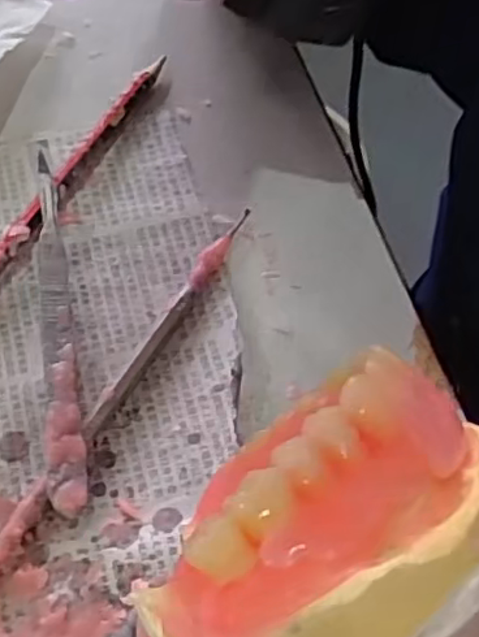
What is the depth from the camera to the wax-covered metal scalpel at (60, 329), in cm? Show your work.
Edges: (46, 145), (67, 517)
Physical size parallel to the image plane ≈ 12.5 cm
Apparent size = √((67 − 46)² + (517 − 145)²) = 373 px
Focal length ≈ 750 px
Distance from the camera = focal length × physical size ÷ apparent size = 750 × 12.5 ÷ 373 = 25.1 cm
